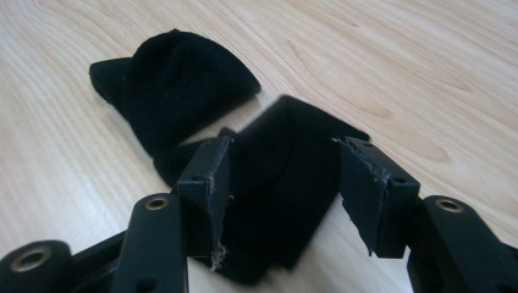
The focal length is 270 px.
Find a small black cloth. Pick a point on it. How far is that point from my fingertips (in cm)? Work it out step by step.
Where the fingertips would meet: pixel (279, 161), depth ≈ 11.2 cm
Small black cloth: pixel (174, 88), depth ≈ 15.4 cm
Forward = object depth - fingertip depth = 15.4 - 11.2 = 4.2 cm
Right of the fingertips ≈ -5.8 cm
Down from the fingertips ≈ -4.0 cm
Distance = √(forward² + right² + down²) = √(4.2² + (-5.8)² + (-4.0)²) = 8.2 cm
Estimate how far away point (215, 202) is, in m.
0.08
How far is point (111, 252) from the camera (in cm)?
6.4
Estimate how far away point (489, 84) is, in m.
0.19
